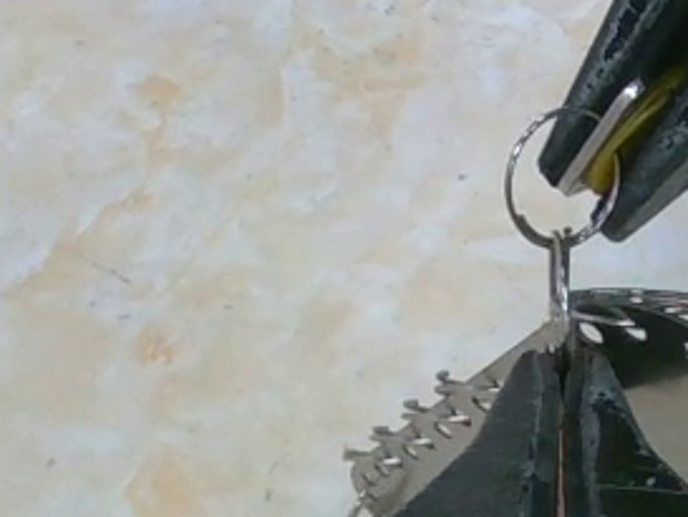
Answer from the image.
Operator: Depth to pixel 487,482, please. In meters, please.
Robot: 0.103m
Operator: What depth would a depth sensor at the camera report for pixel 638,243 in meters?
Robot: 0.313m
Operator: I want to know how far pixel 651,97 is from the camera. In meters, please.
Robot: 0.134m
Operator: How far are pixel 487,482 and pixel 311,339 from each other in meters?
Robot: 0.214m
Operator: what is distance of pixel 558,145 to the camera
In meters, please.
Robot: 0.145m
